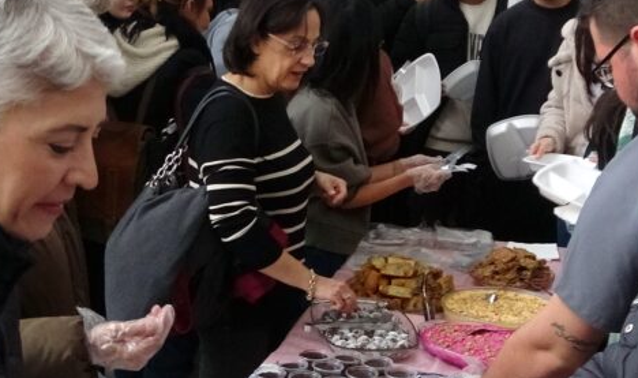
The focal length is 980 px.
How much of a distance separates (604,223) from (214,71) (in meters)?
2.21

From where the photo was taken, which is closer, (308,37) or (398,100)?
(308,37)

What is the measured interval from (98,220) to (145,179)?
193mm

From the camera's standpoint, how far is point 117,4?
11.1 feet

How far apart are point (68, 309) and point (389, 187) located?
146 centimetres

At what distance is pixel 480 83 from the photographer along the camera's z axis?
3748mm

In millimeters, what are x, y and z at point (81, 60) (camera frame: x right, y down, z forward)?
(-236, -126, 980)

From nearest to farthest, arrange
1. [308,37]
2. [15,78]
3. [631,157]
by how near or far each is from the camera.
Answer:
1. [15,78]
2. [631,157]
3. [308,37]

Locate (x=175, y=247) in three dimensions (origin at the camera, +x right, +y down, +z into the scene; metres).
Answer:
(-0.33, 0.14, 2.23)

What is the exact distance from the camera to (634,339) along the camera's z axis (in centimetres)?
132

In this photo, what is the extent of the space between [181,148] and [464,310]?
32.6 inches

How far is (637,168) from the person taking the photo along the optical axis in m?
1.48

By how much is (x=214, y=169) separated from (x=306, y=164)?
31 cm

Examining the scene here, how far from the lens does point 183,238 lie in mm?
2240

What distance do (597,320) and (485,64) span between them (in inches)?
90.4

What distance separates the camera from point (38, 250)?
1.65m

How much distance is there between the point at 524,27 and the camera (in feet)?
12.0

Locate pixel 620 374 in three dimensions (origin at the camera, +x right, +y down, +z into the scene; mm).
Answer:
(403, 248, 1300)

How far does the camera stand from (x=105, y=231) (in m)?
3.07

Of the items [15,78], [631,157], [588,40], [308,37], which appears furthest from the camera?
[308,37]

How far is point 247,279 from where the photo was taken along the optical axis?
2437mm

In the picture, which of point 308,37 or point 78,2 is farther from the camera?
point 308,37
